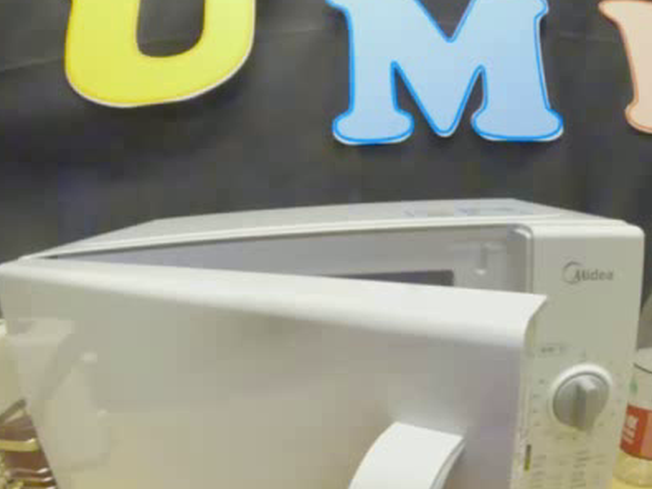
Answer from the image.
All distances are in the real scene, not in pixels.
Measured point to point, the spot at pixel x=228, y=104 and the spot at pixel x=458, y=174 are 0.372 m apart.
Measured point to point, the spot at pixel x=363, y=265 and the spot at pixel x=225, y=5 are 0.680 m apart.
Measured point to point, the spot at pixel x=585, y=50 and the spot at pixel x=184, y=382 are 0.869 m apart.
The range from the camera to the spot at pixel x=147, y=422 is 0.219 m.
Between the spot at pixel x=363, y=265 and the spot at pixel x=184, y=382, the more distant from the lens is the spot at pixel x=363, y=265.
